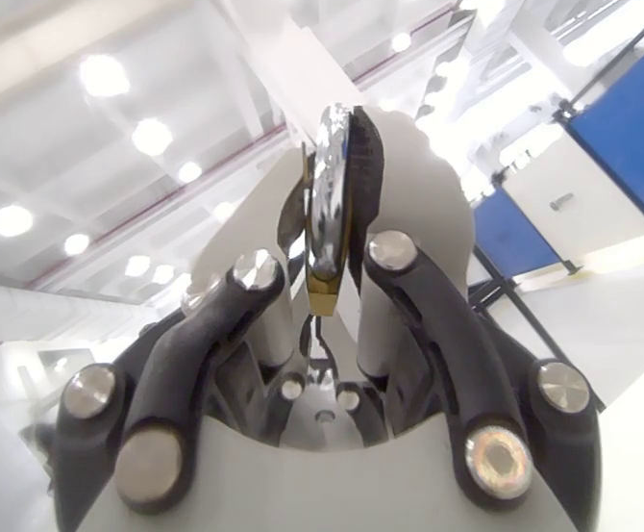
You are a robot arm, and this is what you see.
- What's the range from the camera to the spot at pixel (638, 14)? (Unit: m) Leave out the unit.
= 4.62
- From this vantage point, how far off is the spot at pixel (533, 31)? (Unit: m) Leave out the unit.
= 4.91
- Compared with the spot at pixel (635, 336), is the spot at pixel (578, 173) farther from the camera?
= yes
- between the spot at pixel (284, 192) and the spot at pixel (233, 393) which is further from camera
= spot at pixel (284, 192)
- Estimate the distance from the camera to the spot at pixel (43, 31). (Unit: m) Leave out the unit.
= 2.42
